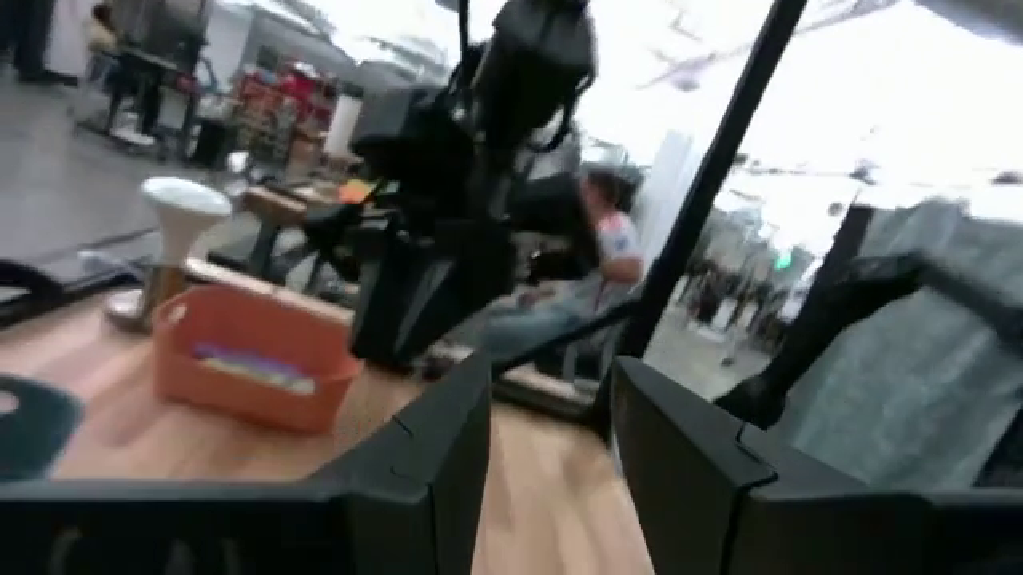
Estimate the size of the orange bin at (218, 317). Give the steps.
Actual size ~ 19.0 cm
Opposite edges: (154, 329), (351, 384)
Size in pixels = sqrt((351 - 154)**2 + (384 - 329)**2) = 205 px
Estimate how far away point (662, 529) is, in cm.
8.2
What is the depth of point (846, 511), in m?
0.045
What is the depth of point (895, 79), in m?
3.519
